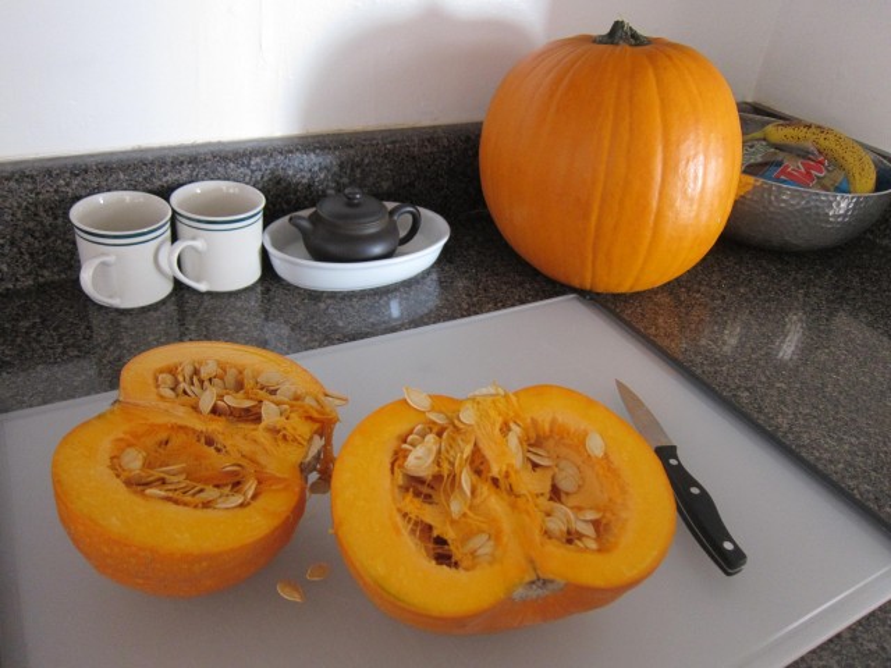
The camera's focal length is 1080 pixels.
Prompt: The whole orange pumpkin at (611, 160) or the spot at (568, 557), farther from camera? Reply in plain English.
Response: Checking the whole orange pumpkin at (611, 160) against the spot at (568, 557), the farther from the camera turns out to be the whole orange pumpkin at (611, 160).

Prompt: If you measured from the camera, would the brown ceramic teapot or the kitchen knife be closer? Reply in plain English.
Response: Depth-wise, of the brown ceramic teapot and the kitchen knife, the nearer is the kitchen knife.

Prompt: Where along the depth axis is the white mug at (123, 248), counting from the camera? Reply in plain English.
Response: The white mug at (123, 248) is at a depth of 897 mm.

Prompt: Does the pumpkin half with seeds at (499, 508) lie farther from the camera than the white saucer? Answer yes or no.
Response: no

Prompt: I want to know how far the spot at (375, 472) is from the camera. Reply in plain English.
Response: In this image, the depth of the spot at (375, 472) is roughly 699 mm.

